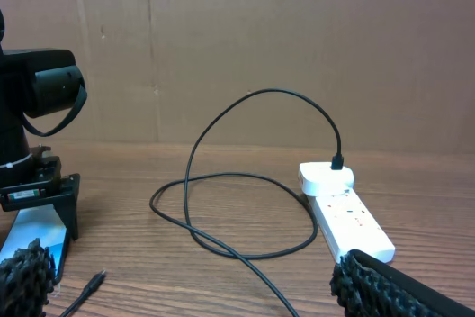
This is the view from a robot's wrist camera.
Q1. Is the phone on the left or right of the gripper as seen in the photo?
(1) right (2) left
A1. 2

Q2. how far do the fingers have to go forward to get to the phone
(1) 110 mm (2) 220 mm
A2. 2

